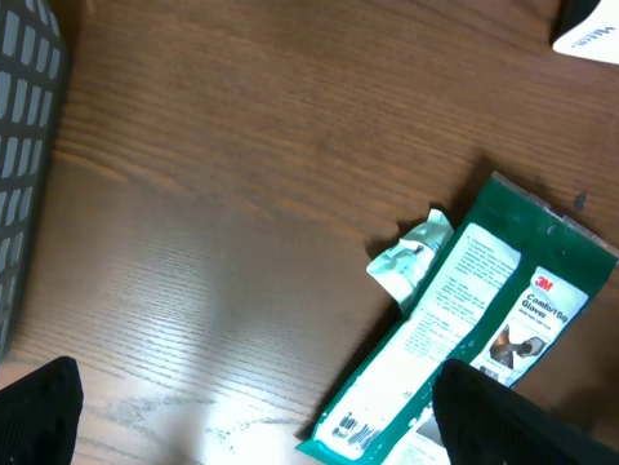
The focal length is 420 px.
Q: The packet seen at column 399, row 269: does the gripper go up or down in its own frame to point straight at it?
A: down
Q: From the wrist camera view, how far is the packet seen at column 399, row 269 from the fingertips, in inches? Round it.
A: 12 in
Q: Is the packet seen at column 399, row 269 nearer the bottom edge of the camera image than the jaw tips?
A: no
